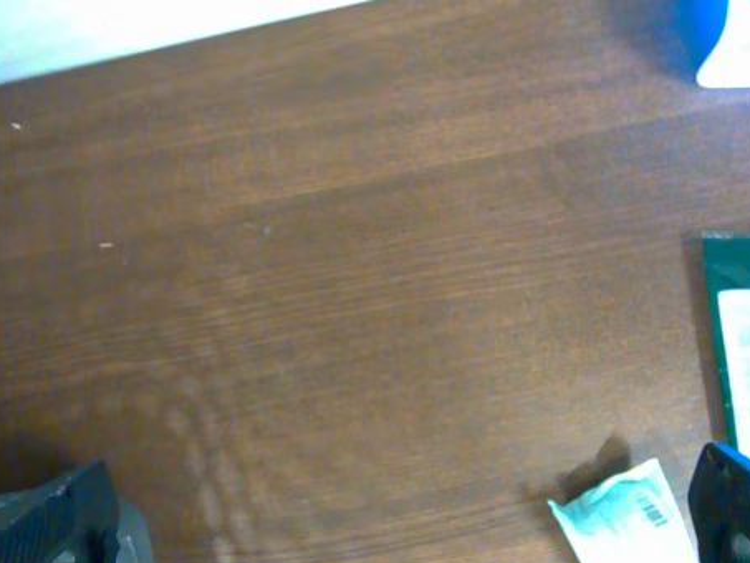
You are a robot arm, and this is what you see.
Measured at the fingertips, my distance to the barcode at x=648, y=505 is 316 millimeters.
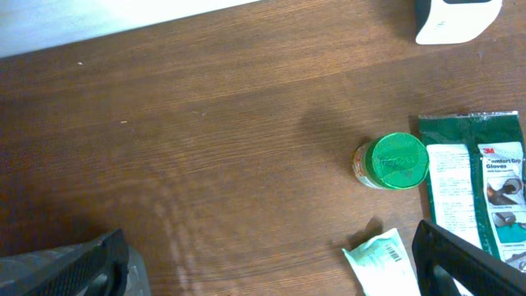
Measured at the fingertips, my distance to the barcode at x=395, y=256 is 315 millimeters.
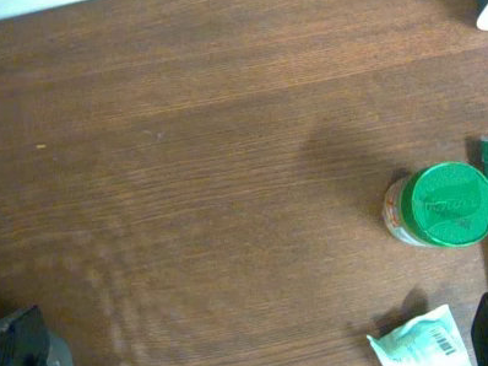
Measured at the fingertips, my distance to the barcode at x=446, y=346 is 315 millimeters.
